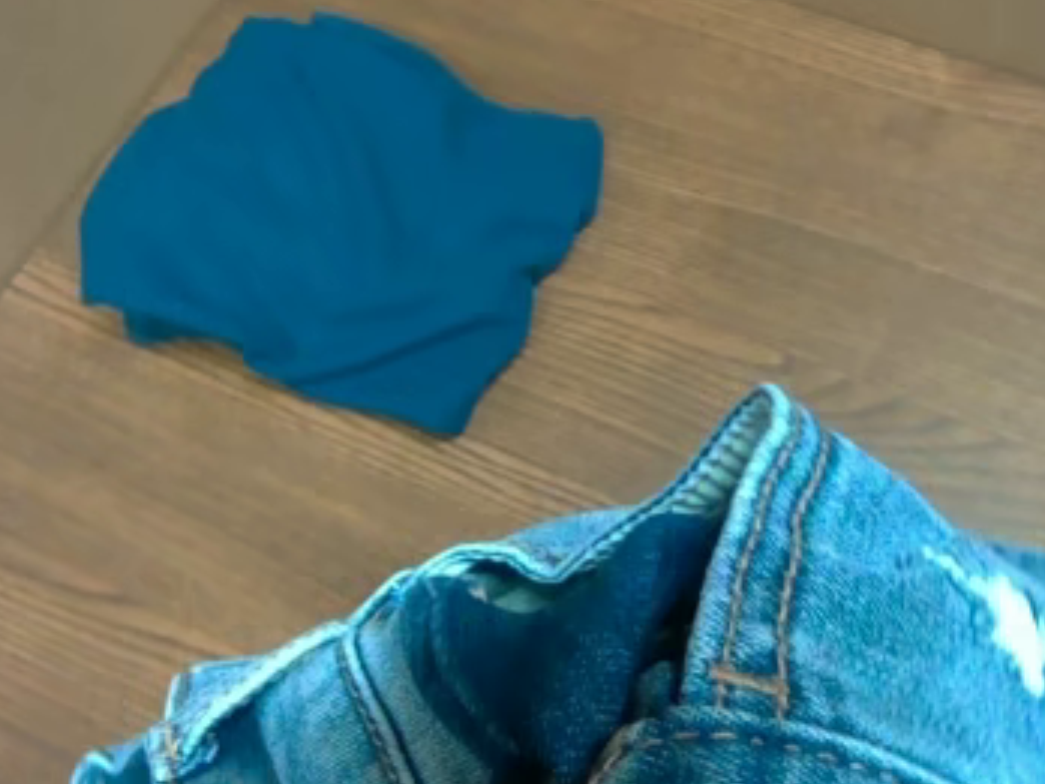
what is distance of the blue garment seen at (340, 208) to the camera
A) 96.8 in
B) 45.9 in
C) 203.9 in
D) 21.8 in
D)
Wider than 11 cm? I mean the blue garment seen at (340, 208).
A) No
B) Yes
B)
